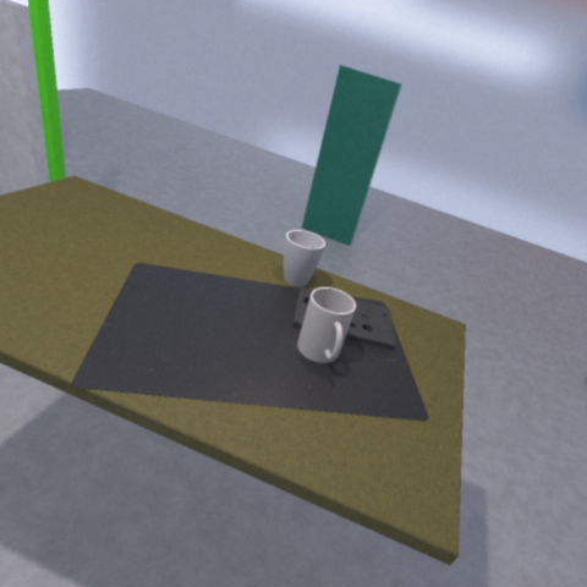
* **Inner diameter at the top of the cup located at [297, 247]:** 79 millimeters
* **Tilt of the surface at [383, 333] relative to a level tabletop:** 0°
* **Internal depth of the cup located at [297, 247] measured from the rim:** 102 millimeters
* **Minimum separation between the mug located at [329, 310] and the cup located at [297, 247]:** 155 millimeters
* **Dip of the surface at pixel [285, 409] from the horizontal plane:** 2°
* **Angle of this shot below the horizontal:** 32°
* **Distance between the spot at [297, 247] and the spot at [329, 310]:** 177 millimeters
